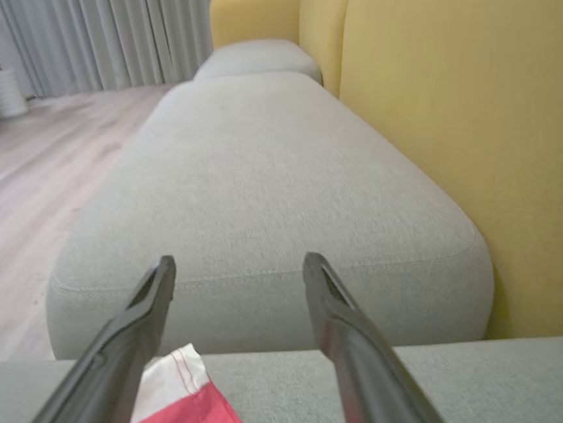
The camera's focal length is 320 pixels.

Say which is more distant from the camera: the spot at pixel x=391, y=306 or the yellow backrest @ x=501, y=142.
yellow backrest @ x=501, y=142
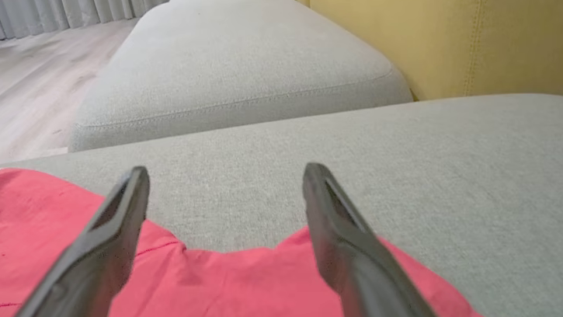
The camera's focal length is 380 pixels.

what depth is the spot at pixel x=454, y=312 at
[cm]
18.6
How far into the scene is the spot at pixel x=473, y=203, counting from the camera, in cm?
26.5
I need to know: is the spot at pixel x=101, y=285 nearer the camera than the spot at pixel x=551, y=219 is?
Yes.
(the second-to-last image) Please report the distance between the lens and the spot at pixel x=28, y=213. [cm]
111.5
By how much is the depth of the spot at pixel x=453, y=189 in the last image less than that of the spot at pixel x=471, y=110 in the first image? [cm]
20.6
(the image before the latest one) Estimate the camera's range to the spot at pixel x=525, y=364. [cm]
23.3
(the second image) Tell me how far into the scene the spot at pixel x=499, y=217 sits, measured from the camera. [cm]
25.3
